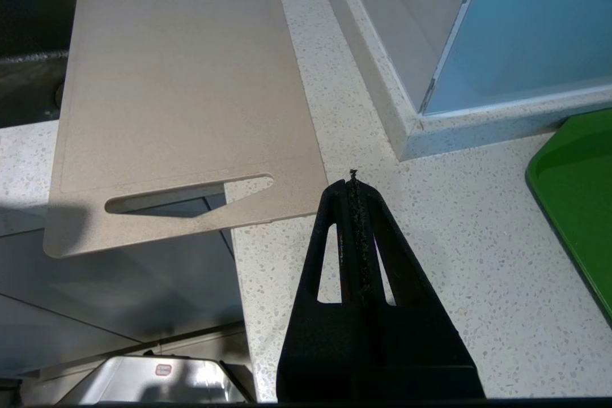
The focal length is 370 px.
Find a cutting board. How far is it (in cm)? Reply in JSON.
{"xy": [178, 101], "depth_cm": 39.7}
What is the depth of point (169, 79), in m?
0.411
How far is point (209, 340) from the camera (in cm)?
114.1
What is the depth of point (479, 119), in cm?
34.8
